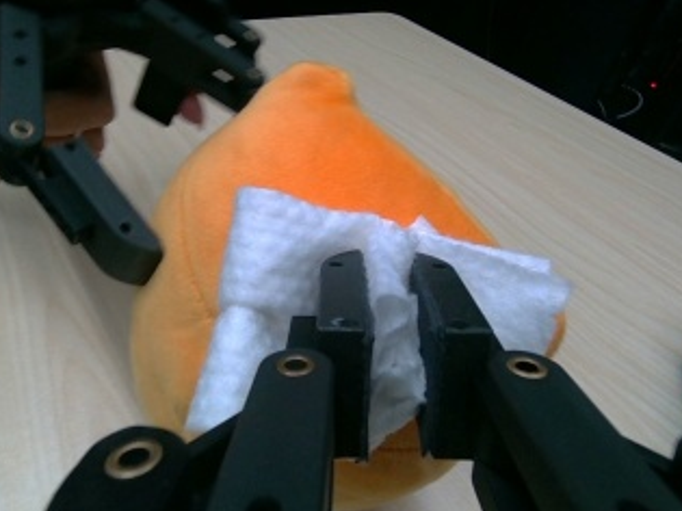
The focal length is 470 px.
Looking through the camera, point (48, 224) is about 0.270 metres away.
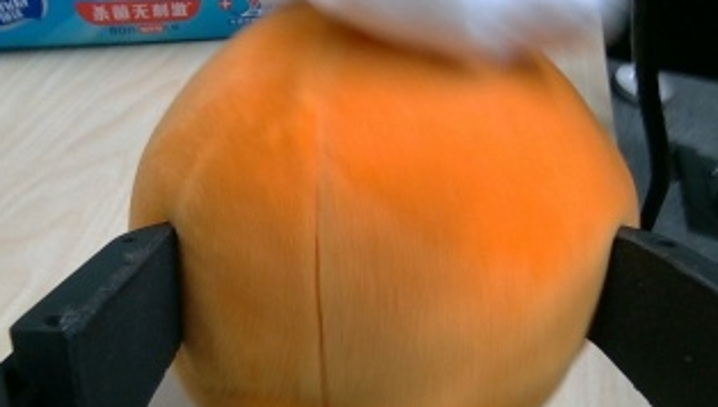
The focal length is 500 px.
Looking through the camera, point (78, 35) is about 0.257 metres away.
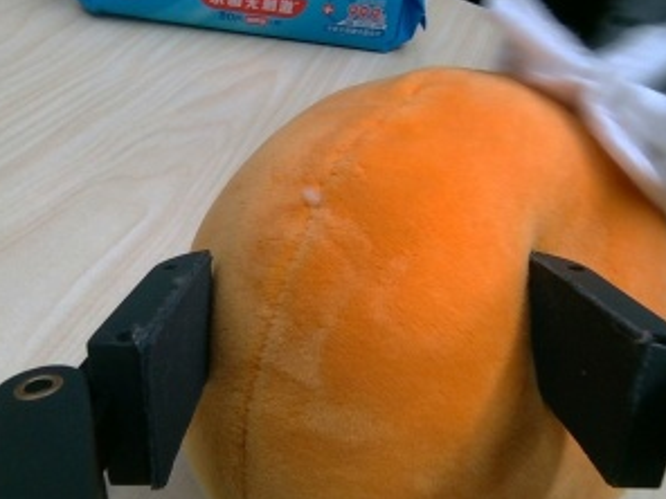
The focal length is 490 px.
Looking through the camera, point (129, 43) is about 0.263 metres away.
